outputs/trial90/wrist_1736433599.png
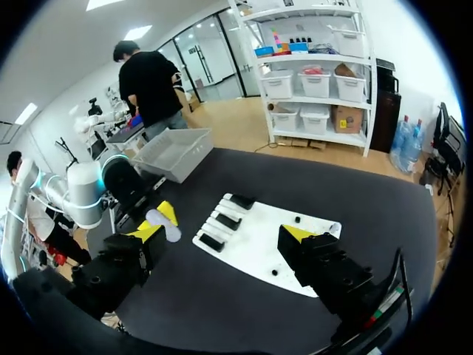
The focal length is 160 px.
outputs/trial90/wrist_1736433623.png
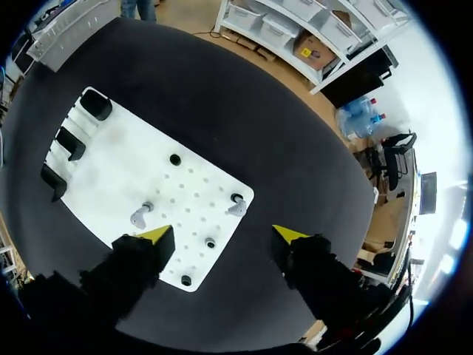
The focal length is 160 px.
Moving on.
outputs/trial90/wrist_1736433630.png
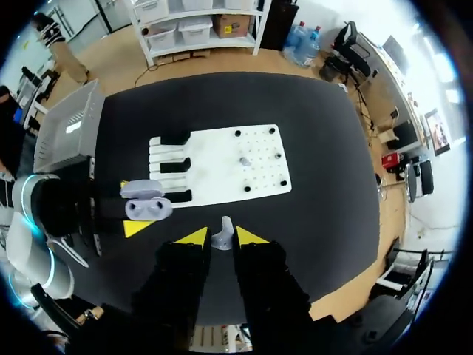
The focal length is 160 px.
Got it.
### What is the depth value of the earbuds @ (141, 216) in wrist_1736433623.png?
127mm.

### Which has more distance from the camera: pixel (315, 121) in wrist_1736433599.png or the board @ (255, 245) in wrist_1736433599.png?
Pixel (315, 121) in wrist_1736433599.png.

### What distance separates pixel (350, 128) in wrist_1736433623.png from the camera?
1165mm.

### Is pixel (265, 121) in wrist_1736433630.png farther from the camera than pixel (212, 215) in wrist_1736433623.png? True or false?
True.

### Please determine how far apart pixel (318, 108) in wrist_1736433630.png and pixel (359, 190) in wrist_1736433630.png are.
270mm.

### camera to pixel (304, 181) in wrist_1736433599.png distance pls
367mm.

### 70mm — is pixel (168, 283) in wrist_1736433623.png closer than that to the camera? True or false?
False.

